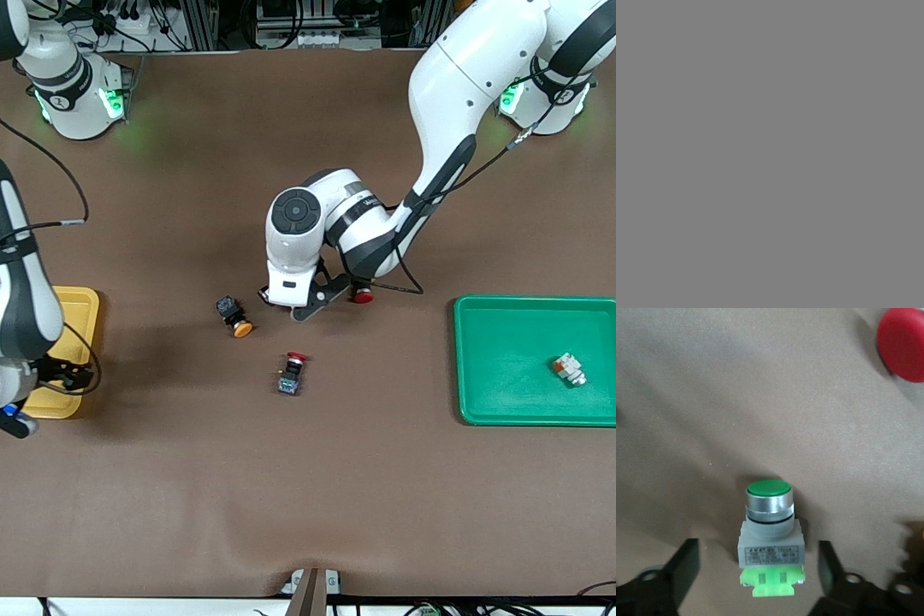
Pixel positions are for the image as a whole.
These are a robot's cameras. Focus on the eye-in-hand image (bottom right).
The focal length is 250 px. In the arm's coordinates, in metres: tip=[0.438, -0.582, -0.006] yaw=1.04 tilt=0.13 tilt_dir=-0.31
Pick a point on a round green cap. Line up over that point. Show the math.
Round green cap: pixel (769, 488)
Going straight down, the gripper lands at: (758, 558)
Error right in the picture ≈ 0.008 m
Error up in the picture ≈ 0.055 m
Picture right, in the arm's axes = (cos(yaw), sin(yaw)) = (cos(1.04), sin(1.04)) = (0.506, 0.862)
Picture up, in the arm's axes = (-sin(yaw), cos(yaw)) = (-0.862, 0.506)
Move = error right × picture right + error up × picture up = 0.008 × (0.506, 0.862) + 0.055 × (-0.862, 0.506) = (-0.043, 0.035) m
New position = tip + move = (0.438, -0.582) + (-0.043, 0.035) = (0.395, -0.547) m
Length of the move = √((-0.043)² + 0.035²) = 0.055 m
Lined up to begin with (within 0.02 m)? 0.055 ≥ 0.02, so no
